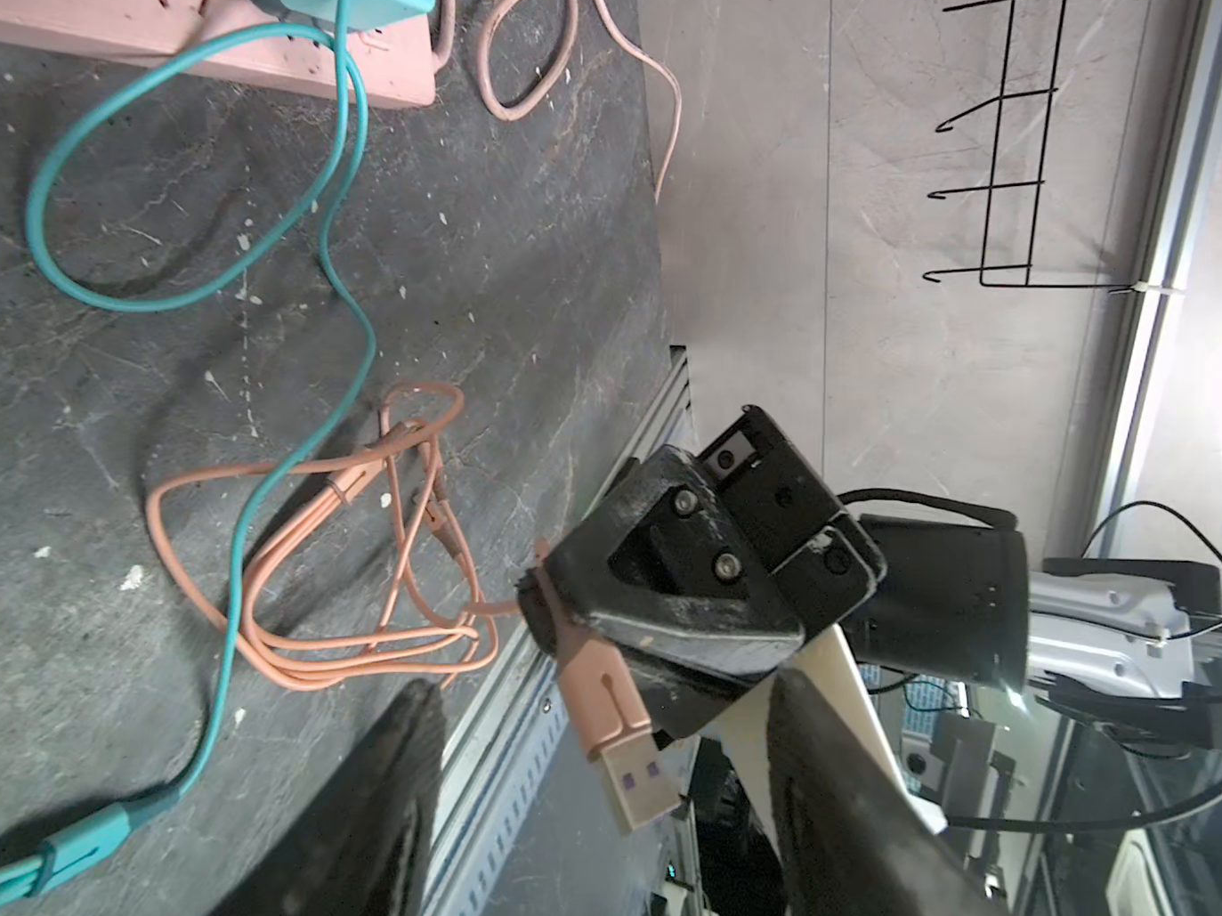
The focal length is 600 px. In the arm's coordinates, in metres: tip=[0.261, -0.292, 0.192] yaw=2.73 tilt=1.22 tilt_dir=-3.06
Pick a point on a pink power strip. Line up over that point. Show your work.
Pink power strip: pixel (153, 15)
Where the gripper would land: (8, 572)
Gap right in the image ≈ 0.018 m
Gap up in the image ≈ 0.146 m
Image right, in the arm's axes = (cos(yaw), sin(yaw)) = (cos(2.73), sin(2.73)) = (-0.916, 0.400)
Image up, in the arm's axes = (-sin(yaw), cos(yaw)) = (-0.400, -0.916)
Move = gap right · image right + gap up · image up = 0.018 · (-0.916, 0.400) + 0.146 · (-0.400, -0.916) = (-0.075, -0.127) m
Goal = tip + move = (0.261, -0.292) + (-0.075, -0.127) = (0.186, -0.419) m
Distance to move = √((-0.075)² + (-0.127)²) = 0.147 m
Lined up to begin with (within 0.02 m)? 0.147 ≥ 0.02, so no
